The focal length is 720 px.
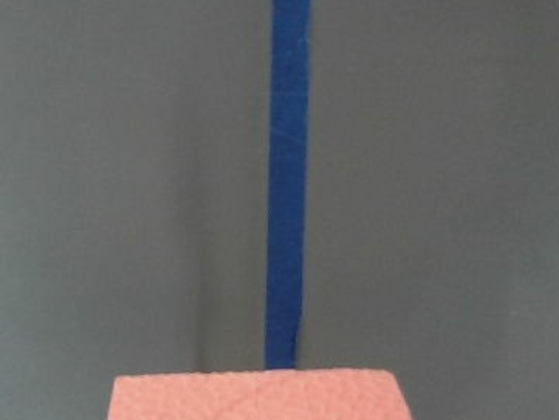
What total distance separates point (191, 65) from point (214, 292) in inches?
2.38

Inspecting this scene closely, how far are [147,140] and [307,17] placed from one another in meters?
0.052

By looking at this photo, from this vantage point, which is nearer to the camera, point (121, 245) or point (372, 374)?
point (372, 374)

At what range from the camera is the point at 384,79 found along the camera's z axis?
0.634 ft

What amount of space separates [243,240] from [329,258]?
0.077ft

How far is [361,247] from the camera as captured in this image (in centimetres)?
19.7

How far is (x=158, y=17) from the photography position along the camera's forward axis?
186 millimetres

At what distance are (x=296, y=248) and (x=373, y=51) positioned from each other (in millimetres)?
55

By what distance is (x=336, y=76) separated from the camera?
7.56 inches

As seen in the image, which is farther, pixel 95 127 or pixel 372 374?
pixel 95 127

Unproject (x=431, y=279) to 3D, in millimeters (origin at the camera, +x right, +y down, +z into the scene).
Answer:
(41, 19, 200)

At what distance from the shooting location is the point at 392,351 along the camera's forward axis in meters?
0.201

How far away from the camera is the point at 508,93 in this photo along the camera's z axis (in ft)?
0.645

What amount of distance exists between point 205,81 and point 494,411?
0.121 meters

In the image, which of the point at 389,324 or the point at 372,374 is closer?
the point at 372,374

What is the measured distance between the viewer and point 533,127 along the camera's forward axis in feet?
0.650

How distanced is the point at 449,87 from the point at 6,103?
11.6cm

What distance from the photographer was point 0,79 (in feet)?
0.602

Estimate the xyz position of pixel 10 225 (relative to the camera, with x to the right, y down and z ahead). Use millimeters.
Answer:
(-72, 4, 187)

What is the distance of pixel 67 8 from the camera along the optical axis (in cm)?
18.4

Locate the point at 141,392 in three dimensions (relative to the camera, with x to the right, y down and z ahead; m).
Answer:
(-0.027, 0.036, 0.138)
